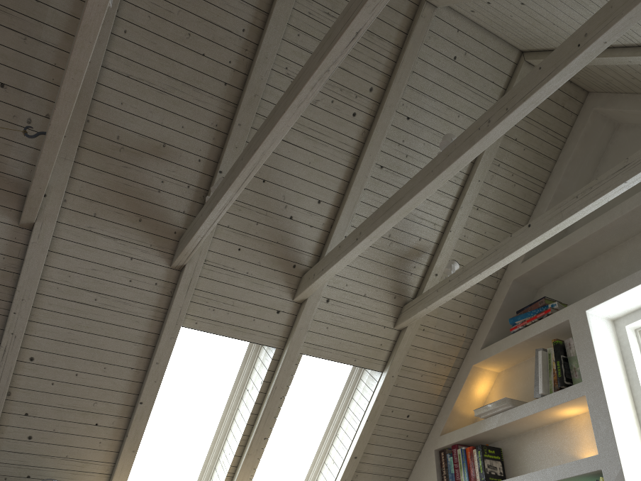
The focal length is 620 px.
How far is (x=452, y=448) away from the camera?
336cm

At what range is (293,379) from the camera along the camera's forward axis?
11.1 feet

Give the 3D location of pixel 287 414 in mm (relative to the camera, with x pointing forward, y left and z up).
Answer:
(3423, 186, -976)

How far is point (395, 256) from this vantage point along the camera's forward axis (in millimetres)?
3110

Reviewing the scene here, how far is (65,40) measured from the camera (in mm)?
2352

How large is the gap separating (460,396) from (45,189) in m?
2.36

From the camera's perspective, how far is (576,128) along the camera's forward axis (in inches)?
129

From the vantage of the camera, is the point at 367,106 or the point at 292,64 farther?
the point at 367,106

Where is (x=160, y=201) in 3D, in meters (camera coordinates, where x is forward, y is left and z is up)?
(2.61, 0.66, 0.16)

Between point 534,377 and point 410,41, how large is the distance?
70.8 inches

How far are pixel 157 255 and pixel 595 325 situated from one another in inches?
78.9

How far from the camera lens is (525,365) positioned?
332cm

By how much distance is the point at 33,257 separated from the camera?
2.45m

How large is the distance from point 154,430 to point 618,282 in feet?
7.75

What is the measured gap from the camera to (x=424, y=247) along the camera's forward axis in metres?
3.16

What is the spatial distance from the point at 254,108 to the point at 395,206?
716 mm

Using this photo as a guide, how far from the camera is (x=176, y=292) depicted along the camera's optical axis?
2.70 m

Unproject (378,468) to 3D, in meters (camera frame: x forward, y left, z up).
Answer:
(3.44, -0.33, -1.30)

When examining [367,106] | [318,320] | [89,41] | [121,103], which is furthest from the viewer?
[318,320]

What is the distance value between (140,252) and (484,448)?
79.2 inches

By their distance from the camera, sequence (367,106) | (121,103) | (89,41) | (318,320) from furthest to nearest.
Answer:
(318,320) > (367,106) > (121,103) > (89,41)

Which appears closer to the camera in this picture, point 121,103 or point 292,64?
point 121,103
